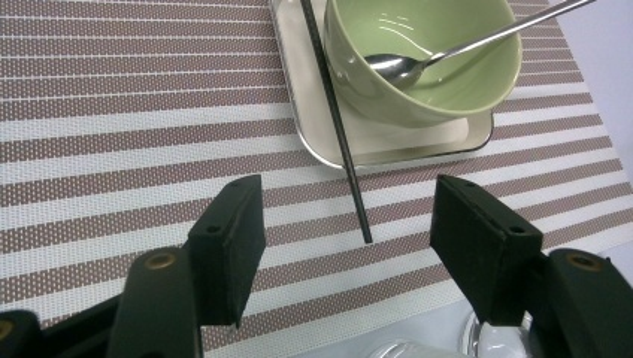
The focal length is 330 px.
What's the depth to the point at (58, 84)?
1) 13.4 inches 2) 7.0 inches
2
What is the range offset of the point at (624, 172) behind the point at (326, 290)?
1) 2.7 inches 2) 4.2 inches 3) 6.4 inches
2
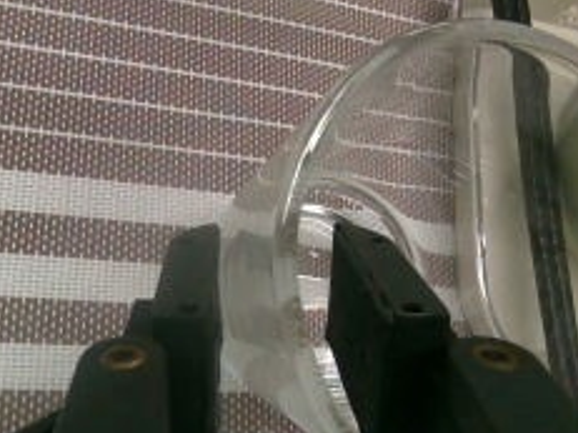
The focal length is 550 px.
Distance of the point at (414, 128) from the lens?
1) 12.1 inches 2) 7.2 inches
2
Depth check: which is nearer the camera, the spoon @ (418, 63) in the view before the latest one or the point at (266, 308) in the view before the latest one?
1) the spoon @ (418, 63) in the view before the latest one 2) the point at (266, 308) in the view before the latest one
2
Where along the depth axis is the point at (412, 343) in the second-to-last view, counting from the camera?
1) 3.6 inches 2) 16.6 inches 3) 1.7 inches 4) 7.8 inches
4
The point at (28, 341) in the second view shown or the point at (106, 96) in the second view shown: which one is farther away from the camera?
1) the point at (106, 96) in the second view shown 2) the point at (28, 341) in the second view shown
1
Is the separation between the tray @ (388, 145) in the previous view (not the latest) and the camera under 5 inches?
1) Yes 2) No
2
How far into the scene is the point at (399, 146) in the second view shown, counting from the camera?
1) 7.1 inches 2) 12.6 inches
1
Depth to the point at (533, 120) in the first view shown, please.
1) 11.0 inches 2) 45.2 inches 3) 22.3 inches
1
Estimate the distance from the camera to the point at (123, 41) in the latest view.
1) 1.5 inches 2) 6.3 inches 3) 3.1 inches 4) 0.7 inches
2
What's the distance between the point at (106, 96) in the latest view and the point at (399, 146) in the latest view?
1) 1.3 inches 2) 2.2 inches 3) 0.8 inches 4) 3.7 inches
4
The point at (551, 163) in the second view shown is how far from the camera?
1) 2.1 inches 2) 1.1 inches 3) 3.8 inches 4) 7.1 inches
4
